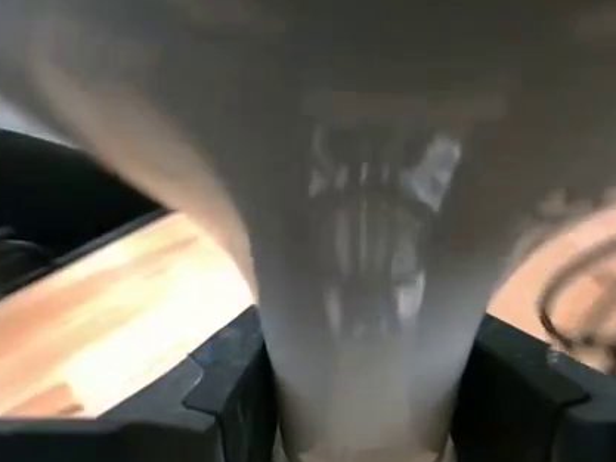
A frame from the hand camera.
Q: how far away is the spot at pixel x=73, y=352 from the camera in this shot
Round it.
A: About 26 centimetres.
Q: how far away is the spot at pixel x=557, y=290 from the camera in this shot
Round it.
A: About 26 centimetres.
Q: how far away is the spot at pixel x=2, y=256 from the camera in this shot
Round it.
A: About 33 centimetres.
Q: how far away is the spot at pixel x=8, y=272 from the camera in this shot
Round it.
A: About 33 centimetres.
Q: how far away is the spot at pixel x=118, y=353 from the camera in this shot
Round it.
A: About 26 centimetres.
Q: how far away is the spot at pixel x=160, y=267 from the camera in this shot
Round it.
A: About 33 centimetres.
